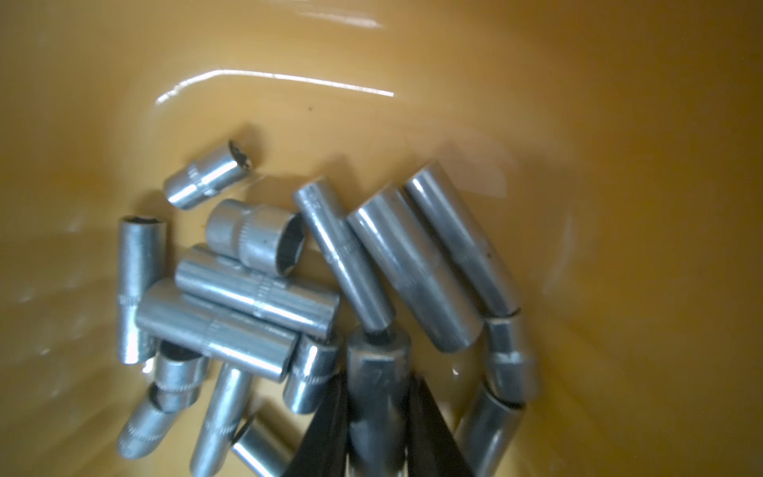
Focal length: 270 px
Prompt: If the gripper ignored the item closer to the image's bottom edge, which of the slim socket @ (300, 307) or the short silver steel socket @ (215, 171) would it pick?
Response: The short silver steel socket.

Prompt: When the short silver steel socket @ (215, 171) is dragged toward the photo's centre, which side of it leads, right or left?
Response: Right.

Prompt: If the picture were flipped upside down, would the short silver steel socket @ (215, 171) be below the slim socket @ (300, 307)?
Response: Yes.

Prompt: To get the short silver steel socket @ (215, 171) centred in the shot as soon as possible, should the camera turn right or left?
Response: Left.

